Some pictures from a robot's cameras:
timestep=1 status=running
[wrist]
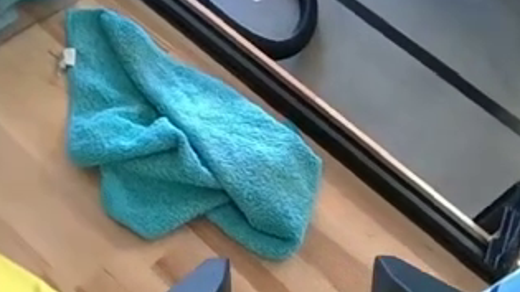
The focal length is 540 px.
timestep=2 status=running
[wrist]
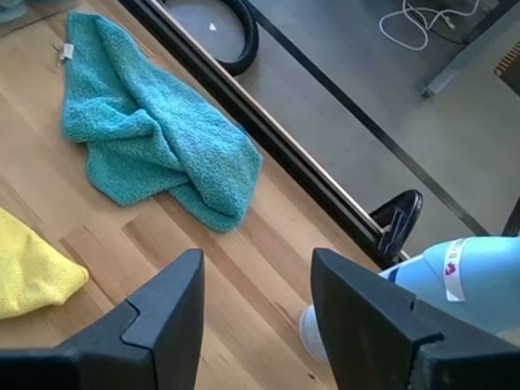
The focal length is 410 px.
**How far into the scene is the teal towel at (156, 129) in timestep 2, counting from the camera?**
around 366mm

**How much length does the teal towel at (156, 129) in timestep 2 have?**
around 235mm

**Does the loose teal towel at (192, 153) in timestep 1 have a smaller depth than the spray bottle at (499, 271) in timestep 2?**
no

